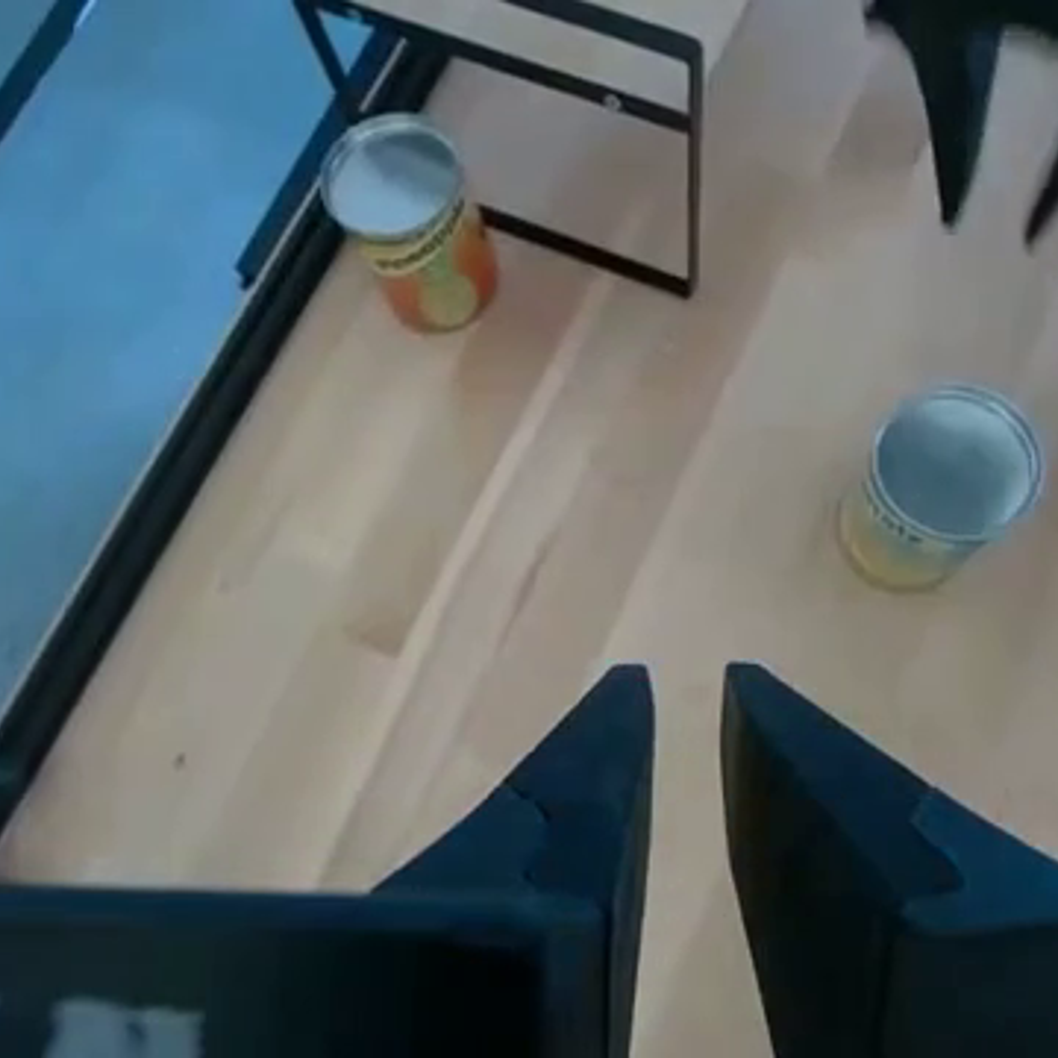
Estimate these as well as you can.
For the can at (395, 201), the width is 6 cm.
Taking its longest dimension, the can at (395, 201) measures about 11 cm.
